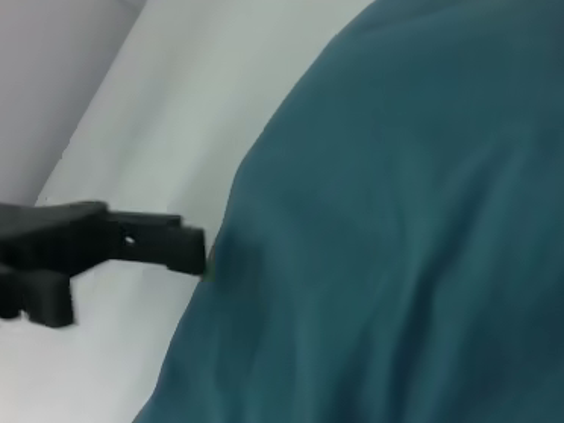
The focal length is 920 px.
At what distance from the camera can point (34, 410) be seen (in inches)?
24.38

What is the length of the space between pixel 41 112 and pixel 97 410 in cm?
42.7

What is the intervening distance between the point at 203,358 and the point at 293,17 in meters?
0.278

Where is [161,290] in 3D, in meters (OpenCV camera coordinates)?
(-0.073, 0.048, 0.551)

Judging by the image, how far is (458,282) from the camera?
0.313 m

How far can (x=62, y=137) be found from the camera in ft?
2.960

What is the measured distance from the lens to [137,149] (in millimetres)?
698

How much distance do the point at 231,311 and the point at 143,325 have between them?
177 millimetres

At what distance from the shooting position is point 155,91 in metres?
0.725

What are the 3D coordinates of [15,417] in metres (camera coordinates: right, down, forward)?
(-0.185, 0.143, 0.638)

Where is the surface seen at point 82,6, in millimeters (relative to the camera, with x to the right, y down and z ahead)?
(-193, -198, 895)

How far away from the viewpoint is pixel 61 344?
0.636 metres

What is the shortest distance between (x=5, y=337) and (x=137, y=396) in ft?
0.852

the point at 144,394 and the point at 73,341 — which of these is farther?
the point at 73,341

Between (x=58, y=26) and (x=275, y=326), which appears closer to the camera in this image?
(x=275, y=326)

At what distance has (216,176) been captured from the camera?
56.5 centimetres

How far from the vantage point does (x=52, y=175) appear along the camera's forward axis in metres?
0.848

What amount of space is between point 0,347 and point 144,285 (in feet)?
0.722

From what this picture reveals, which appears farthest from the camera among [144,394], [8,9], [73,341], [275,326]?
[8,9]

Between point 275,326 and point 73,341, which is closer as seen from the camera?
point 275,326

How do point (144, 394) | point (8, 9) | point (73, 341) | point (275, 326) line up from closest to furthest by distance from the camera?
point (275, 326), point (144, 394), point (73, 341), point (8, 9)

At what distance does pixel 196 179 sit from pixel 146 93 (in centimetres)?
17.9

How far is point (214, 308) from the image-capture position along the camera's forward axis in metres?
0.393
